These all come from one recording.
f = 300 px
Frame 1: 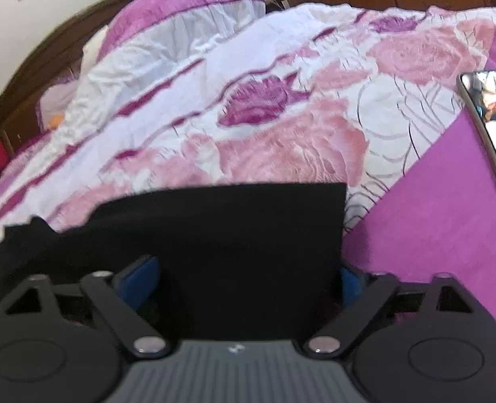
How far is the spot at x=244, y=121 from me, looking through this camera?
27.1 cm from the camera.
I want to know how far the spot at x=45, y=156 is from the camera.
The camera is 69.9 cm from the spot at x=45, y=156.
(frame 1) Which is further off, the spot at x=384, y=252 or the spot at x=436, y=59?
The spot at x=436, y=59 is the farther one.
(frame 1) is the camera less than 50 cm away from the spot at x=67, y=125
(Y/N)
N
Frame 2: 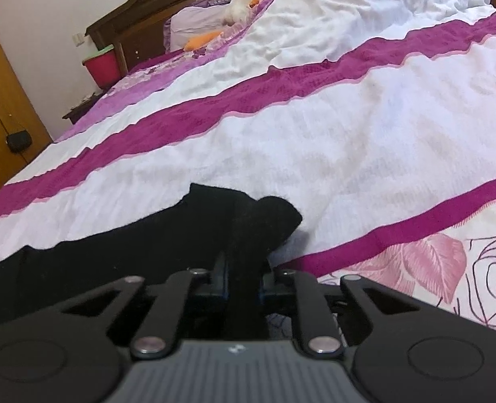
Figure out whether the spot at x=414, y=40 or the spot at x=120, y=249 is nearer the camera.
the spot at x=120, y=249
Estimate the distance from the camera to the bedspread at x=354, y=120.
Around 22.7 cm.
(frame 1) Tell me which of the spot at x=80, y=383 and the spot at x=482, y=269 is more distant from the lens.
The spot at x=482, y=269, it's more distant.
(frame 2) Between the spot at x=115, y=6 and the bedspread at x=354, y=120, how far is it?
215.1 cm or so.
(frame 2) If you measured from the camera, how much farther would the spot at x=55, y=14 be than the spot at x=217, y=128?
The spot at x=55, y=14 sits 128.1 cm further back.
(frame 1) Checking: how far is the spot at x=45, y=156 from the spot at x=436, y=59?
It's about 89.0 cm.
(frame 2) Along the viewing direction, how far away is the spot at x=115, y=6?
About 161.2 cm.
